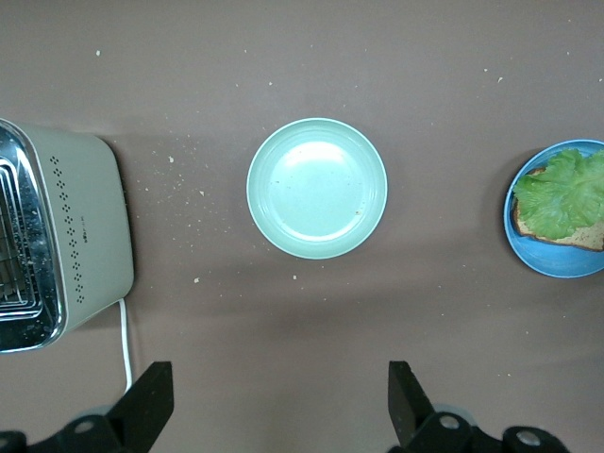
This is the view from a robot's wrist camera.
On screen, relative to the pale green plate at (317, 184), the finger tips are lower.
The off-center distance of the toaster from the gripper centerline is 247 mm to the left.
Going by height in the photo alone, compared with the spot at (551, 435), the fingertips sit higher.
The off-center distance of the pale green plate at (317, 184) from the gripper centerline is 28 mm to the right.
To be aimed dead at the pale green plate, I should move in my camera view up.
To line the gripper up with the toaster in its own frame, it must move 24 mm up.
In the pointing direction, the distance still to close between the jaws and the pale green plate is 373 mm.
